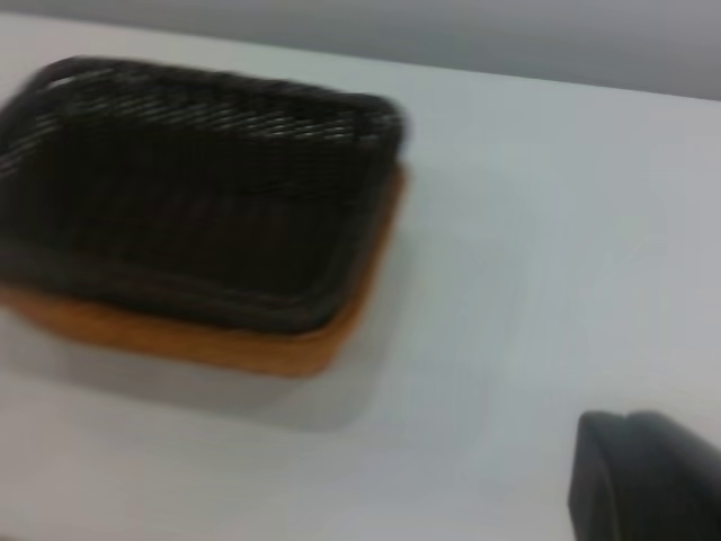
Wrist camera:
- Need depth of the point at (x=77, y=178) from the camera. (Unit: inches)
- about 22.1 inches
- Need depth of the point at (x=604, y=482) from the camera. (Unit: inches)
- about 4.2 inches
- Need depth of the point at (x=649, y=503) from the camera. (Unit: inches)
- about 3.7 inches
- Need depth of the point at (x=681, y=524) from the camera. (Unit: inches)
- about 3.5 inches
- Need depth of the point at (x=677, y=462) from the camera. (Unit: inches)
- about 4.2 inches
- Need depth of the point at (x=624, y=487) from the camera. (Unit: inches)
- about 3.9 inches
